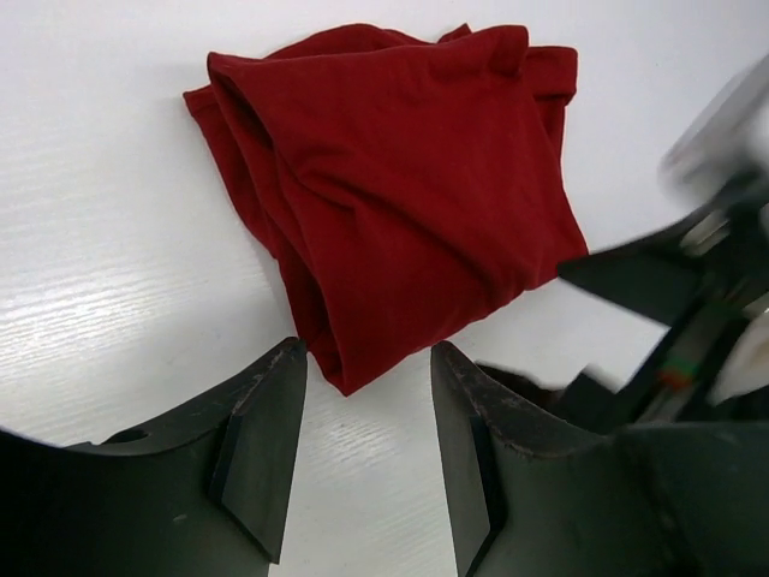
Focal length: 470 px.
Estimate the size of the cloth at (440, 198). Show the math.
Physical size ≈ 18.9 cm
Opposite edges: (352, 25), (496, 309)
Apparent size = √((496 − 352)² + (309 − 25)²) = 318 px
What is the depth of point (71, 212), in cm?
23.1
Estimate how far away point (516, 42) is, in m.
0.29
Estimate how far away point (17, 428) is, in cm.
21.7
